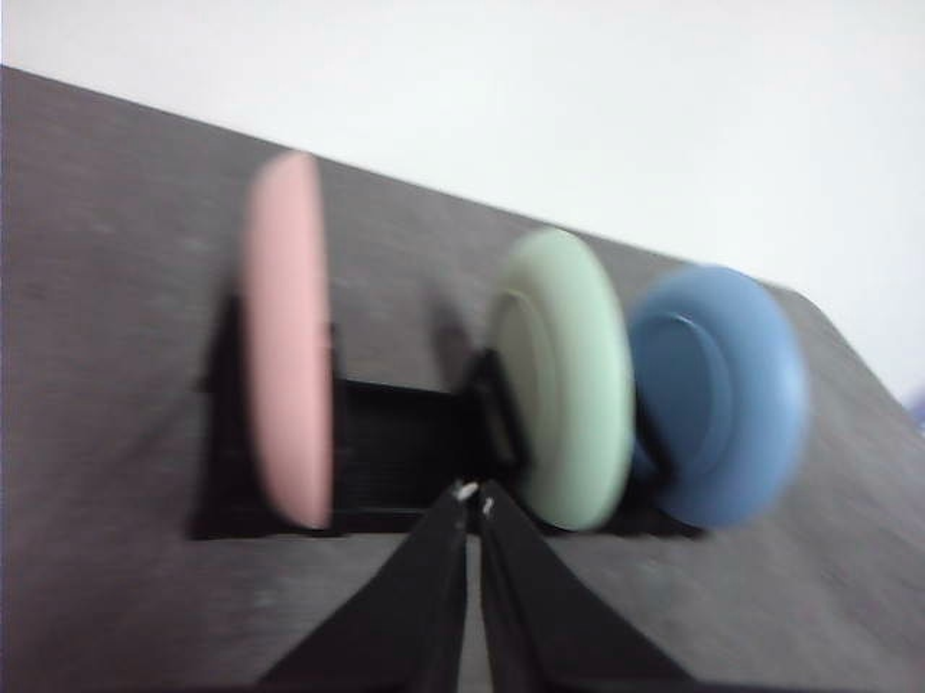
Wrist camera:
Q1. How far away along the pointing direction is the green plate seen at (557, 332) from the gripper fingertips? A rough figure will do. Don't use digits.
A1. two hundred thirty-seven millimetres

Q2. If you want to line up with the green plate, is it a left or a right move?
A2. right

